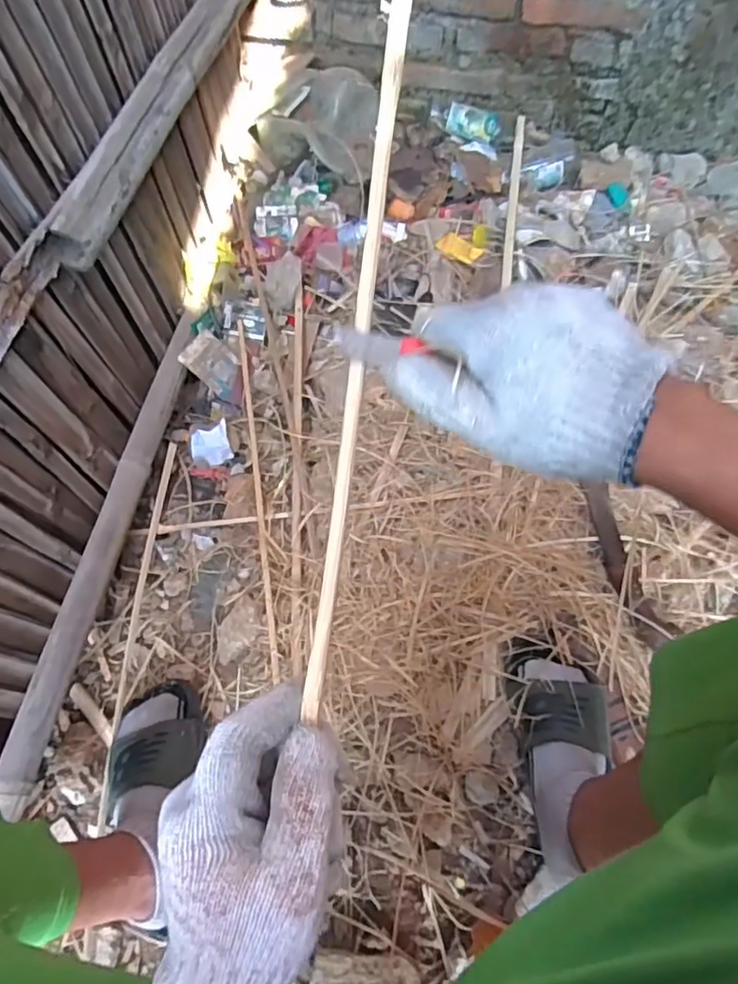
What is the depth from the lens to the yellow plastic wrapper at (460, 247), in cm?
105.5
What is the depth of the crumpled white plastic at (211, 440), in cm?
94.5
